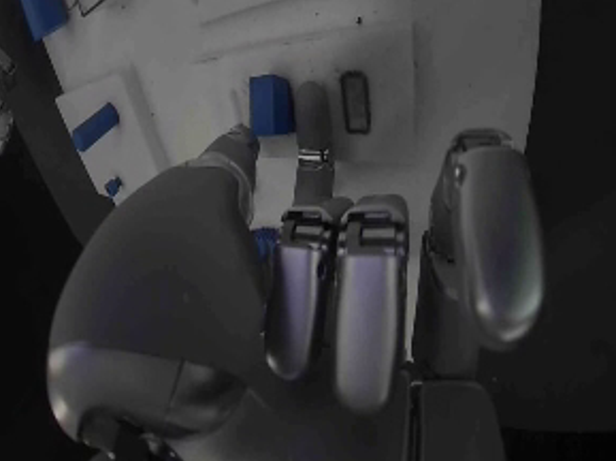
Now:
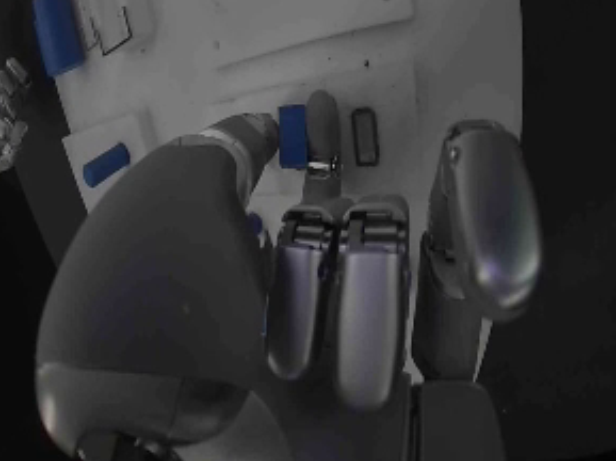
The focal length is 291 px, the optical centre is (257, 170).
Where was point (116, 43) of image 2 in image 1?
[94, 3]
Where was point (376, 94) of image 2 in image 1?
[368, 56]
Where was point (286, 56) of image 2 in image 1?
[270, 10]
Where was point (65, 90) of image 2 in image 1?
[53, 50]
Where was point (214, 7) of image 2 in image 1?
out of view
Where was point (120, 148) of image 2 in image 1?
[109, 108]
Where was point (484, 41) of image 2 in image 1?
[497, 4]
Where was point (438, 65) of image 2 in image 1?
[441, 26]
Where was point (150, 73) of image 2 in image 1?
[131, 30]
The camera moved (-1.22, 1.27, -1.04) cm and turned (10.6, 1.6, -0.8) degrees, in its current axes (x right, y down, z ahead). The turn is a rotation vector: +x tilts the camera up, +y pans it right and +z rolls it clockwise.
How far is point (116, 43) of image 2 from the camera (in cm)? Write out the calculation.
Match in image 1: (94, 3)
Lens distortion: too large to triangulate
Depth ~ 17.6 cm
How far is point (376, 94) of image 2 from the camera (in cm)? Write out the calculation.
Match in image 1: (368, 56)
Lens distortion: too large to triangulate
Depth ~ 12.5 cm
